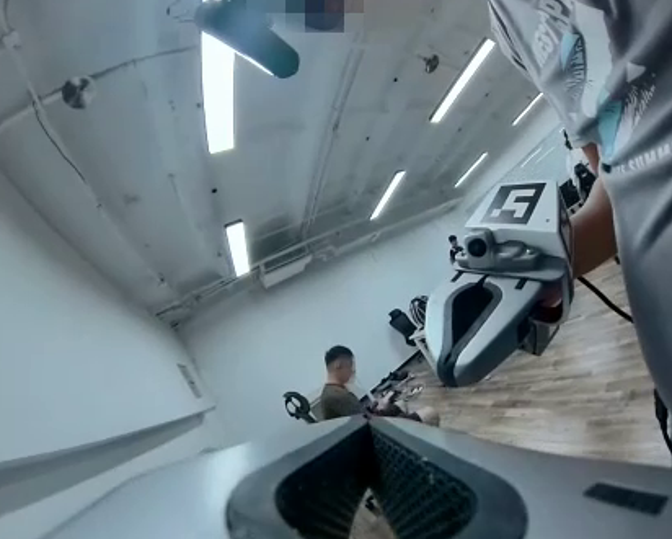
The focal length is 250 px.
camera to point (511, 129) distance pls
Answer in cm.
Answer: 419.5 cm.
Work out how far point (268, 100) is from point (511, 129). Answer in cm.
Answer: 501.0 cm.
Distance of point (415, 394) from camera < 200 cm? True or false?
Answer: False.
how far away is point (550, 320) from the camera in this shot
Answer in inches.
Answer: 6.3 in.
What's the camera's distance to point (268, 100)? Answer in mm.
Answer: 2147 mm.
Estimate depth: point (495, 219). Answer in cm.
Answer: 19.8 cm.
